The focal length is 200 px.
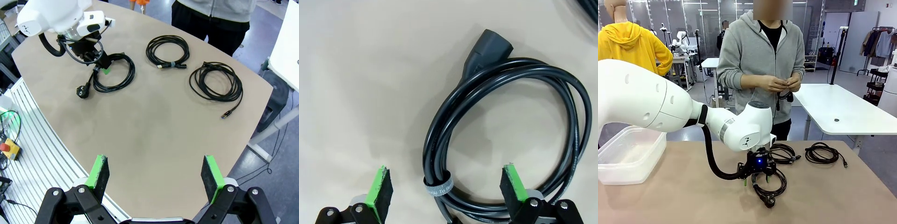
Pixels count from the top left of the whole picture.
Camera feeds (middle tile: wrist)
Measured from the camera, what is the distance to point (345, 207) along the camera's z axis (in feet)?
0.561

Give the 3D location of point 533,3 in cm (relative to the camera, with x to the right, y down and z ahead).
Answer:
(6.3, -8.1, 12.4)

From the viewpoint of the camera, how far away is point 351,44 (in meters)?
0.128

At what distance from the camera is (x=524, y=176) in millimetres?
166

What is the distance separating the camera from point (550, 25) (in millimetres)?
129

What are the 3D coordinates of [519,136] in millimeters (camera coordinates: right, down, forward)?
(58, 20, 154)

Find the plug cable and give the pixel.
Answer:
[507,142]

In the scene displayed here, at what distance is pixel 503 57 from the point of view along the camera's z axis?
123mm

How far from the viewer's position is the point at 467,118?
0.148 meters

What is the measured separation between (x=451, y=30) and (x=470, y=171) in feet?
0.368

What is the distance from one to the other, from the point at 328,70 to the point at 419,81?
73mm

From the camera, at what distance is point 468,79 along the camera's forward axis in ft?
0.387

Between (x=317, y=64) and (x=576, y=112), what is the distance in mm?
215

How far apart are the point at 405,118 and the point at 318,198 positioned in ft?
0.467

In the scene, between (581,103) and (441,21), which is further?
(581,103)

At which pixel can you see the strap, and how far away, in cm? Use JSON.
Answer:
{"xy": [438, 188], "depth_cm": 14.1}

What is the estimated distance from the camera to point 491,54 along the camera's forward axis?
0.397ft

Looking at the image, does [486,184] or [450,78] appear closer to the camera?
[450,78]
